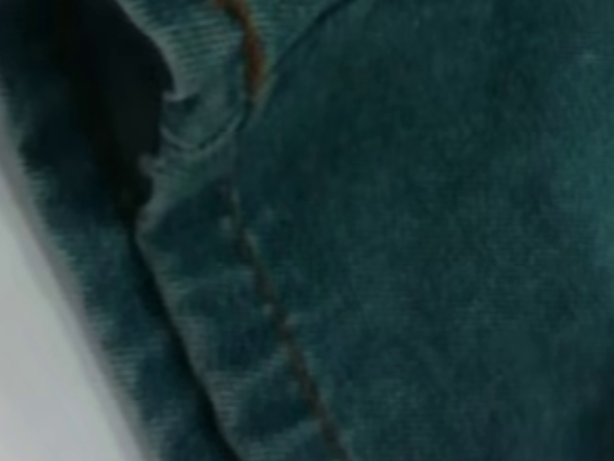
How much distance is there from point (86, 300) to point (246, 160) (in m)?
0.033

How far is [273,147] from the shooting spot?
0.197 meters

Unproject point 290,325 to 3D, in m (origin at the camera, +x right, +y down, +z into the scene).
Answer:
(-0.003, 0.014, 0.193)

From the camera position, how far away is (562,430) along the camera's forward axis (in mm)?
214

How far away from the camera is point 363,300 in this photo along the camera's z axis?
0.200m

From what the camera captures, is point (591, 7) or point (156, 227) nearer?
point (156, 227)

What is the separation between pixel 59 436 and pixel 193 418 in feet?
0.063

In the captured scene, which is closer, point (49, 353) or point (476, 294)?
point (49, 353)

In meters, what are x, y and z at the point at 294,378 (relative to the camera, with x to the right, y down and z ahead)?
(-0.002, 0.022, 0.192)

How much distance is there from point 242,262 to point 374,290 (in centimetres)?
2.4

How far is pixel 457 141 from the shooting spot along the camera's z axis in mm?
214

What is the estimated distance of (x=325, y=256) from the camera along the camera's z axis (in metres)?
0.198

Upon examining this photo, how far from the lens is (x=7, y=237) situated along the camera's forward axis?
0.179 metres

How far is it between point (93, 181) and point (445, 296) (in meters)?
0.062

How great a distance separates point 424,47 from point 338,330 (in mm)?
52

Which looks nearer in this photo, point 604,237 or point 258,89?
point 258,89

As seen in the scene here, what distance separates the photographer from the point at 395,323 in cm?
20.2

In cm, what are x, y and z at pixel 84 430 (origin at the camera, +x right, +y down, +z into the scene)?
(-3.1, 2.8, 18.0)

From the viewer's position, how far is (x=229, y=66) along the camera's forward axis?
16.8cm

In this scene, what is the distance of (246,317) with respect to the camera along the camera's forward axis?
189 mm
